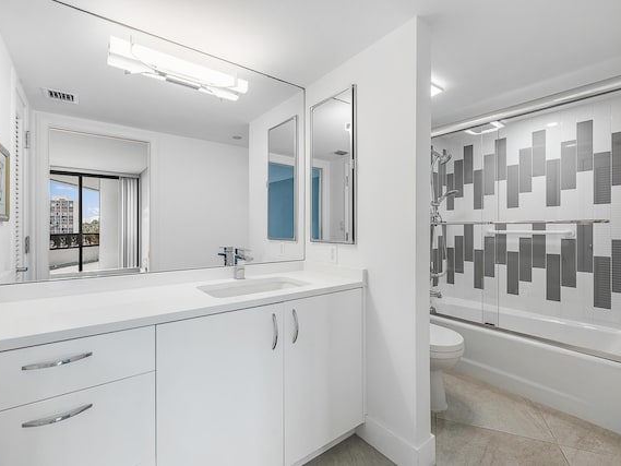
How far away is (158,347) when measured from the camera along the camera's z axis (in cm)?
107

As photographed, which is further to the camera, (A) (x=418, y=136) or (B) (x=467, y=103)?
(B) (x=467, y=103)

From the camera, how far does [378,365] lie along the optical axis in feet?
5.49

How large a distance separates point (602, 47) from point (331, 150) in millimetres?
1665

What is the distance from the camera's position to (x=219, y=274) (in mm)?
1855

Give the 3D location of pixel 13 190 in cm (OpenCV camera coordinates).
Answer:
(-124, -18, 128)

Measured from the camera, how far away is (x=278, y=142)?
2127mm

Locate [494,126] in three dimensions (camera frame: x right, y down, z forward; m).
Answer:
(1.75, -1.01, 2.81)

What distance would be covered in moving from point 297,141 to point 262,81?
0.45m

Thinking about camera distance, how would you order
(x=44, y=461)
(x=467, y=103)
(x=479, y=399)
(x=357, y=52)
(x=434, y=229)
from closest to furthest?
(x=44, y=461) → (x=357, y=52) → (x=479, y=399) → (x=467, y=103) → (x=434, y=229)

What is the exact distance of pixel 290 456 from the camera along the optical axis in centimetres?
141

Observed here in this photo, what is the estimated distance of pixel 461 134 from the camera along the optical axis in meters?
3.14

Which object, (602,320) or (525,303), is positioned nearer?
(602,320)

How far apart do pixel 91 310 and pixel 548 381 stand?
272 cm

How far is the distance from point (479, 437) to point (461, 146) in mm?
2701

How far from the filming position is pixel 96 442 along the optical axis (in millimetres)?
957

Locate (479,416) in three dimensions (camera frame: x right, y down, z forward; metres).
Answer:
(1.09, 1.18, 1.91)

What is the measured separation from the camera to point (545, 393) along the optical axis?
2027 millimetres

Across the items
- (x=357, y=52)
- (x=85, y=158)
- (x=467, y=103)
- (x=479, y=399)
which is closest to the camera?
(x=85, y=158)

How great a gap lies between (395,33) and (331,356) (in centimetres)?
173

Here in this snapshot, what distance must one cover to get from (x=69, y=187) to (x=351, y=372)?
65.5 inches

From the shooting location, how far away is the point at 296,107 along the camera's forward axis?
2181 mm

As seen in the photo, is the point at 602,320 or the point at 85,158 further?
the point at 602,320
